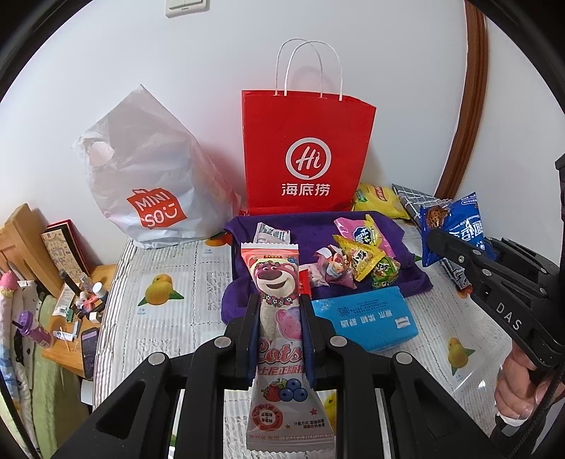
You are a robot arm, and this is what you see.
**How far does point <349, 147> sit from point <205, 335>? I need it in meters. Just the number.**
0.394

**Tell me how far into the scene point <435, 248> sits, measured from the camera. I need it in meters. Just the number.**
0.137

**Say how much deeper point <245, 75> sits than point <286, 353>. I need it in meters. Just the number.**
0.245

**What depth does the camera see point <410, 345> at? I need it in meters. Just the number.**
0.275

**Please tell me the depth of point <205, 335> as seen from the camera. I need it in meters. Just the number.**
0.285

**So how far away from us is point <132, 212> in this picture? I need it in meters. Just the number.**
0.329

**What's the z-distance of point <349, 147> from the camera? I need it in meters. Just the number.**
0.350

